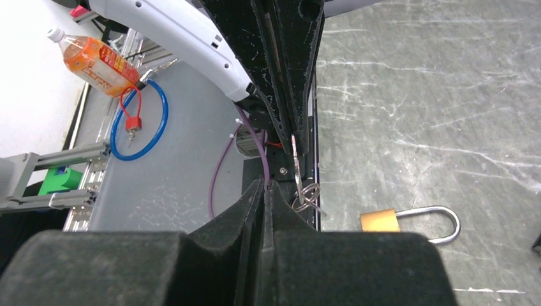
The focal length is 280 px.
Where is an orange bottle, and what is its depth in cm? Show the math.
Pixel: (98, 65)
Edge pixels: (79, 76), (102, 42)
Apparent span = √((102 - 79)² + (76 - 42)²) = 41 px
Actual span ≈ 9.8 cm
Depth = focal length · actual span / apparent span = 280 · 9.8 / 41 = 66.9 cm
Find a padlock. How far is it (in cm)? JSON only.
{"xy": [378, 221], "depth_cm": 35.9}
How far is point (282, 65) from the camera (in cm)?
11.2
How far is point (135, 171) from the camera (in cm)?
60.3
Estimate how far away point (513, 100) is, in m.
0.371
